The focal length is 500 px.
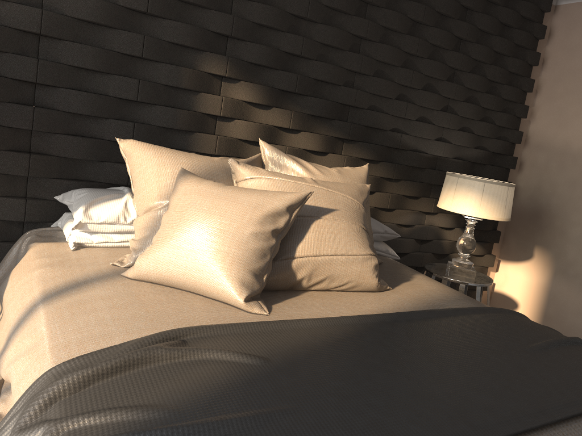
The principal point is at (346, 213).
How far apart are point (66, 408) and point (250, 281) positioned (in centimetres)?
65

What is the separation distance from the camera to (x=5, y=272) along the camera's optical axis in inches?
80.1

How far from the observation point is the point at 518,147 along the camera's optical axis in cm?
402

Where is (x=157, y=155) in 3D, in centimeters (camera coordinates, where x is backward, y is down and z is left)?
(-193, -22, 73)

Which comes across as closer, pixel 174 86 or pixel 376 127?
pixel 174 86

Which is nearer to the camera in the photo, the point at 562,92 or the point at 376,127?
the point at 376,127

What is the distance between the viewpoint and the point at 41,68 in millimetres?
2087

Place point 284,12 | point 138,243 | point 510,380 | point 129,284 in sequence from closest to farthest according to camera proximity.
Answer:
point 510,380 → point 129,284 → point 138,243 → point 284,12

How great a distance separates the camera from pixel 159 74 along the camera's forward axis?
236cm

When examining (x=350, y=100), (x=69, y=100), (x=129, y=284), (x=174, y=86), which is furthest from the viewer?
(x=350, y=100)

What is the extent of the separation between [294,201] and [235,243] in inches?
10.1

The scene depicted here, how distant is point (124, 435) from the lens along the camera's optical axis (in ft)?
2.86

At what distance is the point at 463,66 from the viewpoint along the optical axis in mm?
3384

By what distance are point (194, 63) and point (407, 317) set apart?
1634mm

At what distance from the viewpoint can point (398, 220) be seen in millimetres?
3372

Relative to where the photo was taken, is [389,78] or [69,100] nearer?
[69,100]

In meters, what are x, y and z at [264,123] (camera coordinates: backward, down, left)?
(-2.71, -0.49, 0.44)

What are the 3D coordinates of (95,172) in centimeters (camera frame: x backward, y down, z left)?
(-231, -19, 116)

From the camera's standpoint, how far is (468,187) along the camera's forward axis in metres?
2.98

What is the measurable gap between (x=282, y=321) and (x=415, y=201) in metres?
2.16

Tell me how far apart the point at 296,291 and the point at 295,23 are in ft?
5.18

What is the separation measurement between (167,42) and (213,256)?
4.31ft

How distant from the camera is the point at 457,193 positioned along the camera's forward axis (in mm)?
3019
